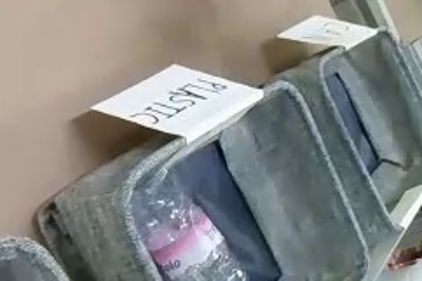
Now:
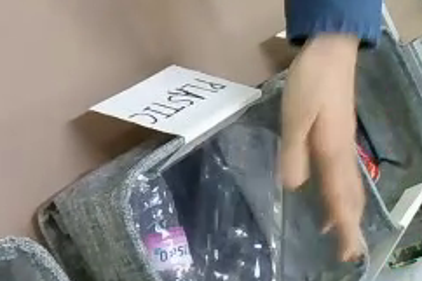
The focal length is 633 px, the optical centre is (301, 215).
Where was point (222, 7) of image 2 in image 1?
[223, 7]
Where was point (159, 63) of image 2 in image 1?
[160, 63]
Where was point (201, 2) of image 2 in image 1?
[202, 2]
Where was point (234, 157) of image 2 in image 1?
[235, 158]
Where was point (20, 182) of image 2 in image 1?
[20, 182]
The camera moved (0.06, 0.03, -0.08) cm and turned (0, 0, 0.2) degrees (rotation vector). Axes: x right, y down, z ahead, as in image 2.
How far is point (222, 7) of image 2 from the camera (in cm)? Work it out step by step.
Same point in image 1: (223, 7)
Lens distortion: too large to triangulate
Estimated depth ≈ 74.1 cm
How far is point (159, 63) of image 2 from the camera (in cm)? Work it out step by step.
Same point in image 1: (160, 63)
Lens distortion: too large to triangulate
Estimated depth ≈ 62.0 cm
